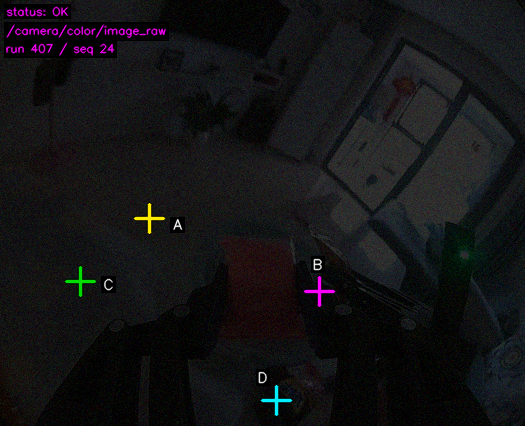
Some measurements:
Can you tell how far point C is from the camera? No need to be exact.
0.12 meters

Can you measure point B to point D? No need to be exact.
0.45 meters

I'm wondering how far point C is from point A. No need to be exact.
1.02 meters

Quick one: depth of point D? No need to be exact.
0.35 meters

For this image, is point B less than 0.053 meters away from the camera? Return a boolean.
false

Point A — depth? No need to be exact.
1.04 meters

